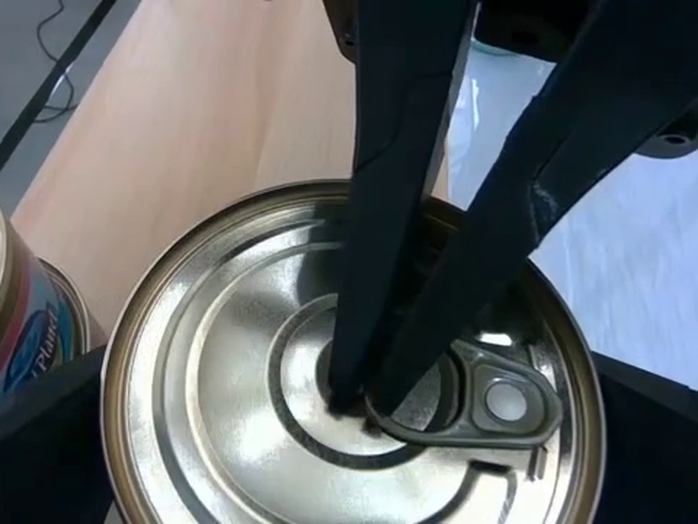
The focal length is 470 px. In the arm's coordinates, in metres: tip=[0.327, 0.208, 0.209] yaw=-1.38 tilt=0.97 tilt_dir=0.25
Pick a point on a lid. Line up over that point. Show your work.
Lid: pixel (290, 401)
Going straight down, the gripper lands at: (337, 349)
Error right in the picture ~ -0.009 m
Error up in the picture ~ -0.018 m
Picture right, in the arm's axes = (cos(yaw), sin(yaw)) = (cos(-1.38), sin(-1.38)) = (0.190, -0.982)
Picture up, in the arm's axes = (-sin(yaw), cos(yaw)) = (0.982, 0.190)
Move = error right * picture right + error up * picture up = -0.009 * (0.190, -0.982) + (-0.018) * (0.982, 0.190) = (-0.019, 0.005) m
New position = tip + move = (0.327, 0.208) + (-0.019, 0.005) = (0.308, 0.213) m
Distance to move = sqrt((-0.019)**2 + 0.005**2) = 0.01965 m
Lined up already (within 0.02 m)? 0.01965 < 0.02, so yes
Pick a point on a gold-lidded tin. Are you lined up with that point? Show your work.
Gold-lidded tin: pixel (217, 363)
Going straight down, the gripper lands at: (337, 349)
Error right in the picture ~ -0.022 m
Error up in the picture ~ -0.011 m
Picture right, in the arm's axes = (cos(yaw), sin(yaw)) = (cos(-1.38), sin(-1.38)) = (0.190, -0.982)
Picture up, in the arm's axes = (-sin(yaw), cos(yaw)) = (0.982, 0.190)
Move = error right * picture right + error up * picture up = -0.022 * (0.190, -0.982) + (-0.011) * (0.982, 0.190) = (-0.015, 0.020) m
New position = tip + move = (0.327, 0.208) + (-0.015, 0.020) = (0.312, 0.228) m
Distance to move = sqrt((-0.015)**2 + 0.020**2) = 0.025 m
Lined up (within 0.02 m)? 0.025 >= 0.02, so no
